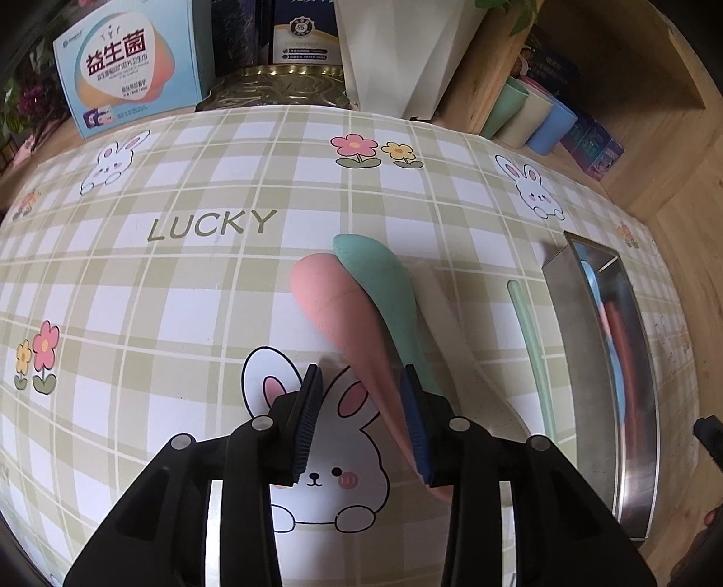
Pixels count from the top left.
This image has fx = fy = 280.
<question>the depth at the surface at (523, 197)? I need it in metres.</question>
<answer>~0.233 metres</answer>
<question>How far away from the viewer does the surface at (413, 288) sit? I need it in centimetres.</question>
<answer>~15.9 centimetres</answer>
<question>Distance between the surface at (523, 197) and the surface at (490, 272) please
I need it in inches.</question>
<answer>~4.9 inches</answer>
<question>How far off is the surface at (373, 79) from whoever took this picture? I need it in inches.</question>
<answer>~9.4 inches</answer>
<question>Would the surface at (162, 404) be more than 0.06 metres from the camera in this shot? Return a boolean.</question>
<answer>true</answer>
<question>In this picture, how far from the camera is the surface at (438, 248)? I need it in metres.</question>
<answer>~0.178 metres</answer>
